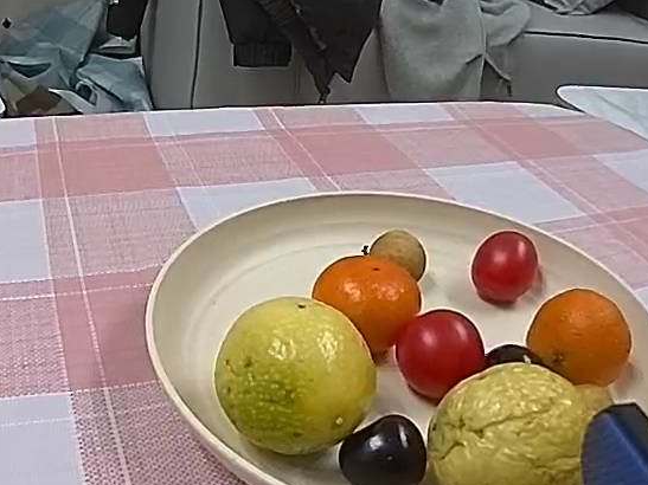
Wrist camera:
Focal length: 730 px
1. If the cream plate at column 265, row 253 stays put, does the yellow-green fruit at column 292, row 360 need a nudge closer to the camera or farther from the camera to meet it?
farther
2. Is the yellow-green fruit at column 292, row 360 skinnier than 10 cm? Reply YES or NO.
YES
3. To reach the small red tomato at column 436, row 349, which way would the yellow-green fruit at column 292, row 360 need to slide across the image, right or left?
right
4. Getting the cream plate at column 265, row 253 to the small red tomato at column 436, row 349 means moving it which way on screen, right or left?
right
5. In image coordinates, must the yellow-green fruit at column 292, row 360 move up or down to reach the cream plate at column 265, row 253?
up
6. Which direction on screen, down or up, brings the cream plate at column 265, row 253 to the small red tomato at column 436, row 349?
down
